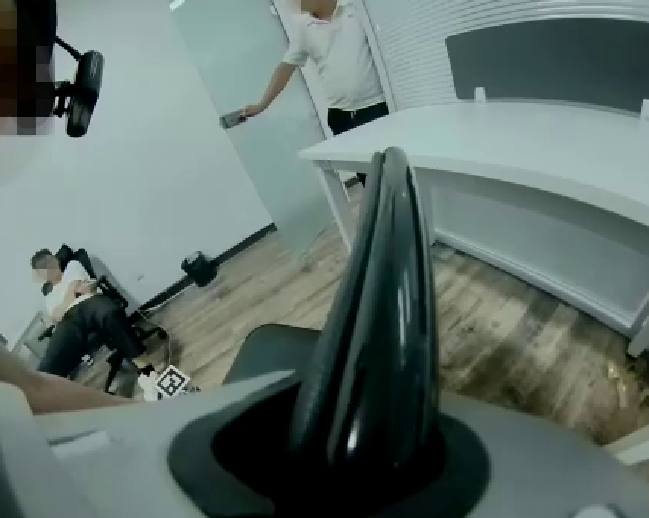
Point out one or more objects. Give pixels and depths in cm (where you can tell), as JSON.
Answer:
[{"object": "glass door", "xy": [225, 49]}, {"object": "seated person", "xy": [73, 312]}, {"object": "long white desk", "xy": [576, 175]}, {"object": "standing person", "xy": [336, 52], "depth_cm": 89.7}]

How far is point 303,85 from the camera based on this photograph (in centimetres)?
151.8

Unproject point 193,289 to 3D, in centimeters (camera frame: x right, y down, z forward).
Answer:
(-115.3, 26.4, 187.9)

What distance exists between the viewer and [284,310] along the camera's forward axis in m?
1.314

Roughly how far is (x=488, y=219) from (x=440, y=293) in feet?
1.412

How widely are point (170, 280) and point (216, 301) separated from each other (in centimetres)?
64.2

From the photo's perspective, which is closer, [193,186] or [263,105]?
[263,105]

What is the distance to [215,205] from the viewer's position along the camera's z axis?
1.812 metres

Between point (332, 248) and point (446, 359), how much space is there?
1043 mm

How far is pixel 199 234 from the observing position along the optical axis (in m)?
1.845

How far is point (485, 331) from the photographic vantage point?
801mm

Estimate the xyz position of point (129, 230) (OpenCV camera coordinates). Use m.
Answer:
(-1.570, -0.236, 1.552)

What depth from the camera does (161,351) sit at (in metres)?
1.388

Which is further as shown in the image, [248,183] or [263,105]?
[248,183]

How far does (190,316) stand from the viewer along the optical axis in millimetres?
1587

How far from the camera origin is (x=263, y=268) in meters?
1.729

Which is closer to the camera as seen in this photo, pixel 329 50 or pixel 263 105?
pixel 329 50

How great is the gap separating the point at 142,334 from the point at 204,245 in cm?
90.0
